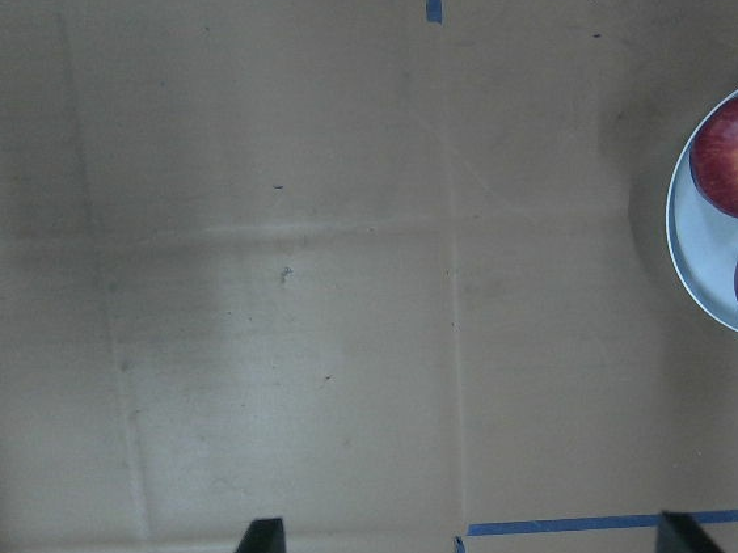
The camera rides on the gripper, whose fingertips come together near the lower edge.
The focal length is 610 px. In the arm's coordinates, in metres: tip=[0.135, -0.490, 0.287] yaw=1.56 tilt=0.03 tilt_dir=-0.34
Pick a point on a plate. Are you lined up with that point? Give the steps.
Plate: pixel (701, 245)
Going straight down, the gripper lands at: (443, 341)
Offset right in the image ≈ 0.184 m
Offset up in the image ≈ 0.068 m
Image right, in the arm's axes = (cos(yaw), sin(yaw)) = (cos(1.56), sin(1.56)) = (0.011, 1.000)
Image up, in the arm's axes = (-sin(yaw), cos(yaw)) = (-1.000, 0.011)
Move = offset right × image right + offset up × image up = 0.184 × (0.011, 1.000) + 0.068 × (-1.000, 0.011) = (-0.066, 0.185) m
Target = tip + move = (0.135, -0.490) + (-0.066, 0.185) = (0.069, -0.305) m
Distance to move = √((-0.066)² + 0.185²) = 0.196 m
Lined up (within 0.02 m)? 0.196 ≥ 0.02, so no
